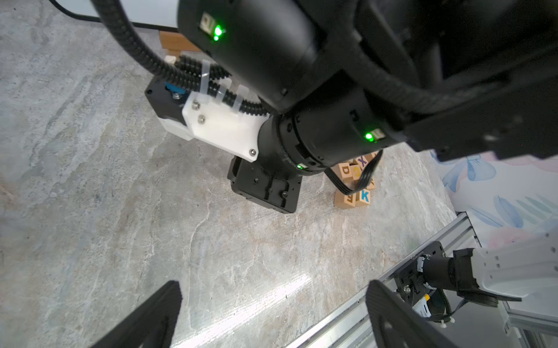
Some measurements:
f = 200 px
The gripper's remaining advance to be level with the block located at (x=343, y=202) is twenty-six centimetres.
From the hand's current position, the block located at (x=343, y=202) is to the right.
